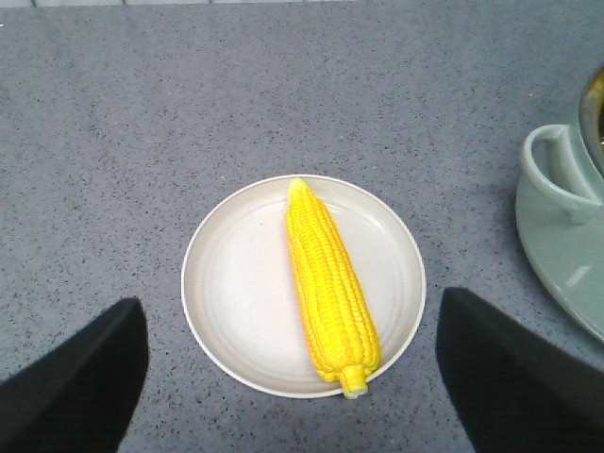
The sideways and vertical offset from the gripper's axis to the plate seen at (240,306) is 0.037 m to the left and 0.142 m down.
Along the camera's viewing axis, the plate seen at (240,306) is 0.379 m out.
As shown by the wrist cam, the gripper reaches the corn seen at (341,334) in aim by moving down.
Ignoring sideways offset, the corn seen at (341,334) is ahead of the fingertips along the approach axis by 0.163 m.
